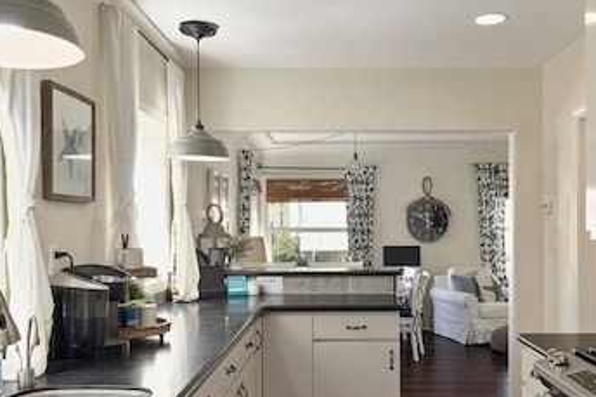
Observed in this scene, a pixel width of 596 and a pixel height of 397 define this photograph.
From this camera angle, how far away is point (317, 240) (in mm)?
9017

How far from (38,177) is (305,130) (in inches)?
91.6

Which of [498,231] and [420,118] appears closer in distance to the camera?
[420,118]

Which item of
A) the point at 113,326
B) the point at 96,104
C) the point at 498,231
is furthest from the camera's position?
the point at 498,231

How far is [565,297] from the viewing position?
382 cm

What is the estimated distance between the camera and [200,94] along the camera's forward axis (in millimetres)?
4388

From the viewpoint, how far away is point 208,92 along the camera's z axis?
4.39 metres

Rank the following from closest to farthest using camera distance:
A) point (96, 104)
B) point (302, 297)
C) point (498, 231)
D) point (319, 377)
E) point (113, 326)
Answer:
point (113, 326)
point (96, 104)
point (319, 377)
point (302, 297)
point (498, 231)

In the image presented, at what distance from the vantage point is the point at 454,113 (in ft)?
14.1

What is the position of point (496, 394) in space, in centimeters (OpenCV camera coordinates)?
(163, 160, 494)

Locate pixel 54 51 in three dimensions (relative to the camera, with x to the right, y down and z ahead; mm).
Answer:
(-571, -342, 1544)

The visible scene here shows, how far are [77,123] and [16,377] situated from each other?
1135mm

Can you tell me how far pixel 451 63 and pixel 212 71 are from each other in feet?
5.29

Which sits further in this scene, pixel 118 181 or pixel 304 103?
pixel 304 103

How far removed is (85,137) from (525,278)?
2.97 metres

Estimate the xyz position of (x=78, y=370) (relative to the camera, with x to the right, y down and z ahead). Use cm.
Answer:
(-72, 57, 206)

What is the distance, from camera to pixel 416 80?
4.33 m

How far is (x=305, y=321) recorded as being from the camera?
3.61m

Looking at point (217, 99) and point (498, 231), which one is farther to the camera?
point (498, 231)

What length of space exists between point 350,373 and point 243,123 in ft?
6.04

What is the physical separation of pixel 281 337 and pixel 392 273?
3.67 feet

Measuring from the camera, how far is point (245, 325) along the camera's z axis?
2980 millimetres

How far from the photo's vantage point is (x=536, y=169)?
425 centimetres
